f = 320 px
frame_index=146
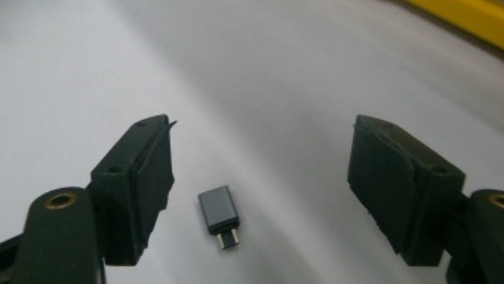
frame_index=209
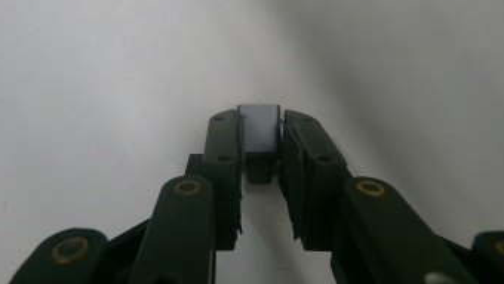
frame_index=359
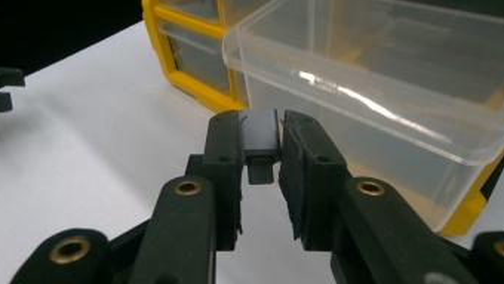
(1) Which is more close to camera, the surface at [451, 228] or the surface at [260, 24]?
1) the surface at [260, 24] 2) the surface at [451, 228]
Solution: 1
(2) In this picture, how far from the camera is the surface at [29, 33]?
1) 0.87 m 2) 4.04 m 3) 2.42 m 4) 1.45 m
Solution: 1
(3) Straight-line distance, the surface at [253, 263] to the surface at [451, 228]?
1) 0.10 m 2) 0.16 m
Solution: 2
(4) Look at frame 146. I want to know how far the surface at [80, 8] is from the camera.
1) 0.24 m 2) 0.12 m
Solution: 1
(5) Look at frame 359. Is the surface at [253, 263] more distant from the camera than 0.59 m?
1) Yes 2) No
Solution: 2
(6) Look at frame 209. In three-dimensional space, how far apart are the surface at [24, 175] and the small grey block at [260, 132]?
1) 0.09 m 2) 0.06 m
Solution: 1
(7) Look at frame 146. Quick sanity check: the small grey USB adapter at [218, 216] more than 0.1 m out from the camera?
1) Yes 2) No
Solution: 1
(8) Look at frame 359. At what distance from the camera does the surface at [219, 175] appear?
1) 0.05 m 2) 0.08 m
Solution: 2
